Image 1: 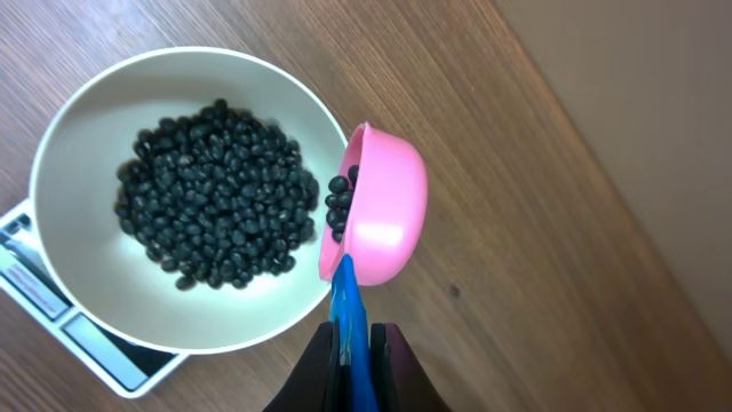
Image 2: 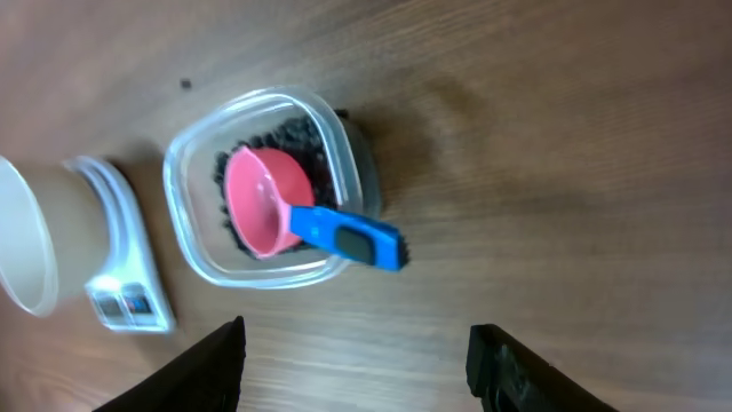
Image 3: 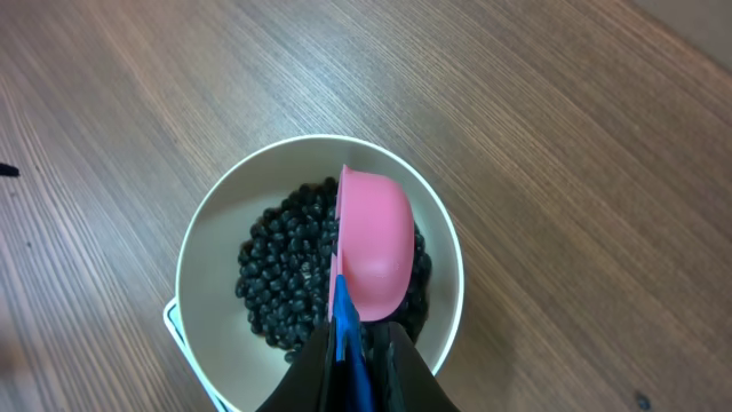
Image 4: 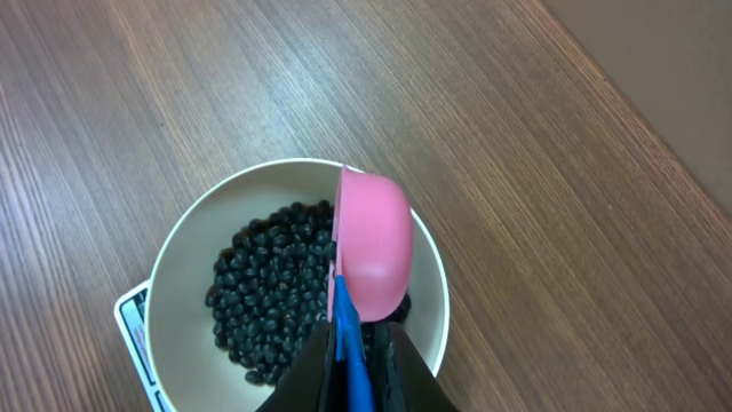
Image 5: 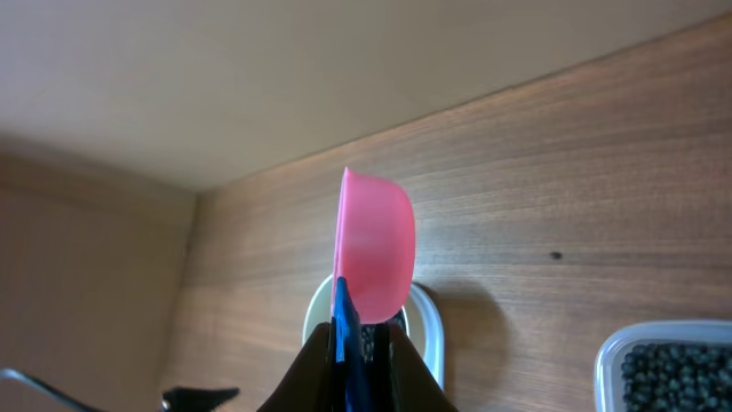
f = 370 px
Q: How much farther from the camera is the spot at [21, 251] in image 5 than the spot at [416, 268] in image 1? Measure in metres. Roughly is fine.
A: 0.46 m
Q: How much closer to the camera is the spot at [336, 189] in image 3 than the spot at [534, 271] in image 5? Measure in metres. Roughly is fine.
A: 0.14 m
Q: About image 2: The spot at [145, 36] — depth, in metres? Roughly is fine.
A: 0.38 m
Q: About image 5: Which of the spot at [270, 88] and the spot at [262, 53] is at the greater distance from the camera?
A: The spot at [270, 88]
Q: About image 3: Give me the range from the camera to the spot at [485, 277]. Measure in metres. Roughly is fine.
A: 0.29 m
